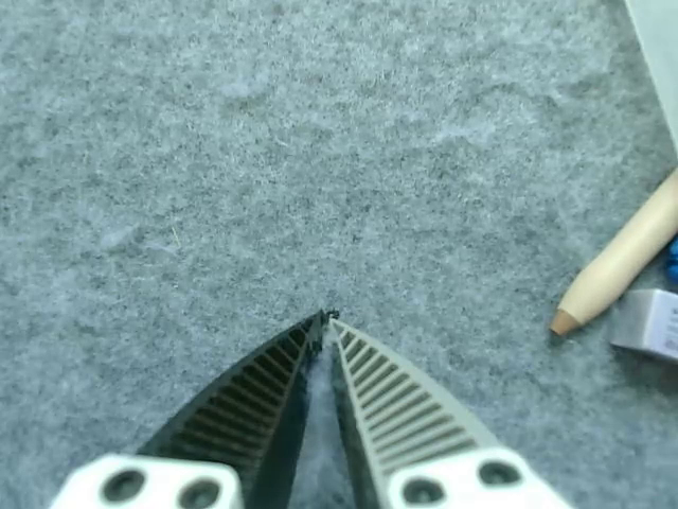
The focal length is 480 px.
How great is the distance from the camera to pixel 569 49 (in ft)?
0.468

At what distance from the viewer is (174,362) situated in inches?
5.15

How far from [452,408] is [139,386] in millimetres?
87

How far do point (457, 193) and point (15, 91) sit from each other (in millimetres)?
132

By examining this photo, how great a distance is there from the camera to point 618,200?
0.137m

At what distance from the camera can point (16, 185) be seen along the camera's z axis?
0.446 ft

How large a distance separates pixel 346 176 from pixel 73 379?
93mm

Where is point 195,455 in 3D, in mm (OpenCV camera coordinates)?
(-23, 33, 78)

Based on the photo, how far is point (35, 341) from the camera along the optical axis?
131 mm

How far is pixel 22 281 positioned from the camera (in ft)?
0.436

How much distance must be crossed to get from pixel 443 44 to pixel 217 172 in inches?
3.01

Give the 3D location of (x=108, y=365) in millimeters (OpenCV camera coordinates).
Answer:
(-63, 31, 130)

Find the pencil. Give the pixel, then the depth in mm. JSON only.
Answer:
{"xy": [620, 266], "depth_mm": 126}

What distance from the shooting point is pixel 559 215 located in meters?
0.136

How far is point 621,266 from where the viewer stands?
12.6cm

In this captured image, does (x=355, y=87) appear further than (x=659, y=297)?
Yes

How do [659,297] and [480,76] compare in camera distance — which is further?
[480,76]
